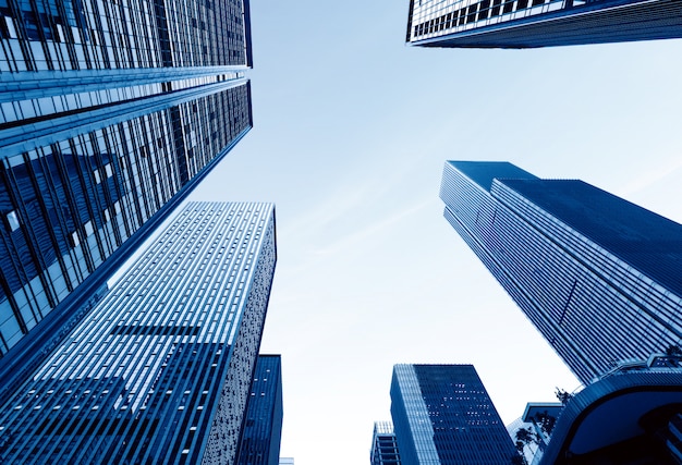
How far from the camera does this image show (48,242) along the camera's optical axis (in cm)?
3309

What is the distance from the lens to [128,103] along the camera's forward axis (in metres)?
47.1

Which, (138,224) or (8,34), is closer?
(8,34)

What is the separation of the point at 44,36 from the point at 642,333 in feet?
365

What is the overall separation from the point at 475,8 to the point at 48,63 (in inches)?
2284

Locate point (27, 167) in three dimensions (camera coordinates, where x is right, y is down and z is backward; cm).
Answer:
(-2620, -547, -3027)

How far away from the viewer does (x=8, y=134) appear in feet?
93.1

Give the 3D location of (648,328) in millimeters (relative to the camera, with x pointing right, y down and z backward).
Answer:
(66672, 20769, -78375)

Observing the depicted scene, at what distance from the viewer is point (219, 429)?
75.2 metres

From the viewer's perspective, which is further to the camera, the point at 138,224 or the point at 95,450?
the point at 95,450

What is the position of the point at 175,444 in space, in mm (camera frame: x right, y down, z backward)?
(-29112, 37471, -63812)

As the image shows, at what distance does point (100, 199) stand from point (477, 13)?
60.0 m

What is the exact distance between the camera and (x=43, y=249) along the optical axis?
32438 millimetres

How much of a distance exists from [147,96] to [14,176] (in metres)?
27.2

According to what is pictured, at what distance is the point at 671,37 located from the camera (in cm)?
4722

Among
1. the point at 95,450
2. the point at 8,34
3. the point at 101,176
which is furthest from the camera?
the point at 95,450

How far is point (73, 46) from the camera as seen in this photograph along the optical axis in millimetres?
35625

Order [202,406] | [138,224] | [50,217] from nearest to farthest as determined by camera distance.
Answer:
[50,217] < [138,224] < [202,406]

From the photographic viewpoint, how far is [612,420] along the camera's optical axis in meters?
20.9

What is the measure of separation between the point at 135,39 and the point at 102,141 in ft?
53.3

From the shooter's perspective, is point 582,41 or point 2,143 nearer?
point 2,143

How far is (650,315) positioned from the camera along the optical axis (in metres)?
78.4

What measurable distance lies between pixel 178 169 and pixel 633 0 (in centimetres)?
6295
